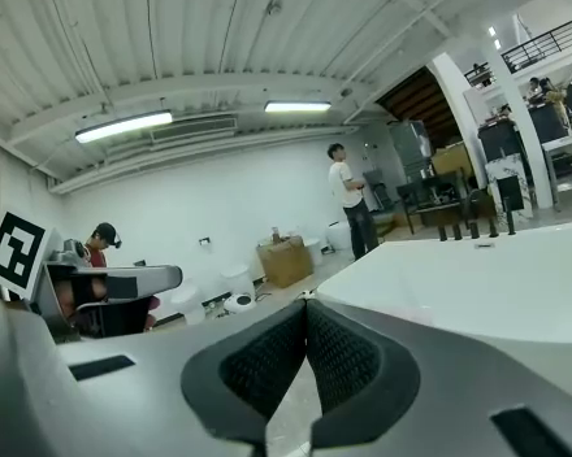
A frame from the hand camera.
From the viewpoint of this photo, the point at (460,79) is 8.6 ft away.
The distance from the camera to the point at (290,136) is 11.9 ft.
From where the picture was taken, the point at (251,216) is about 12.0 ft away.
